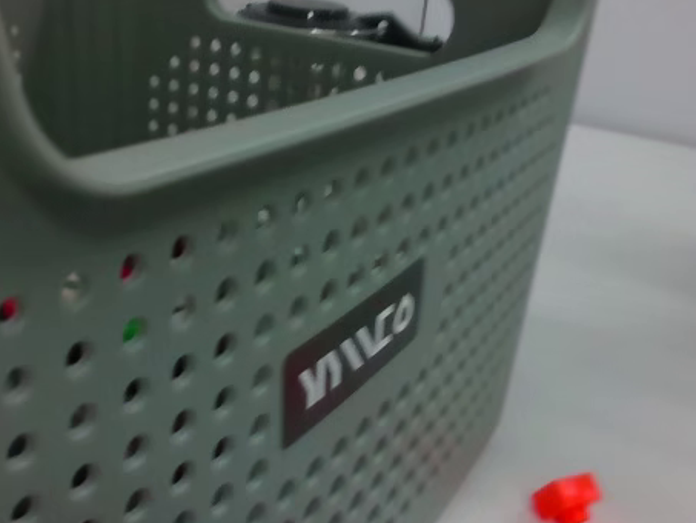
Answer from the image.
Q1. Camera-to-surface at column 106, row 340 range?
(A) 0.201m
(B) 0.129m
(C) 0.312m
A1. (B) 0.129m

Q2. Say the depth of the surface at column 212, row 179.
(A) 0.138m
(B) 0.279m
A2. (A) 0.138m

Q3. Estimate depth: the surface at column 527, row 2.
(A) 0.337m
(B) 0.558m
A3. (A) 0.337m

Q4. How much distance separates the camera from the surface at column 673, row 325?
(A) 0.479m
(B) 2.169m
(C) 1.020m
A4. (A) 0.479m

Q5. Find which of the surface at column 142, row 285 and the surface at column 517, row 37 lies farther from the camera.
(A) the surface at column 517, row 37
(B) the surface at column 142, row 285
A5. (A) the surface at column 517, row 37

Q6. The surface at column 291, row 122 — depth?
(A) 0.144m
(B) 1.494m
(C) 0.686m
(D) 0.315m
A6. (A) 0.144m

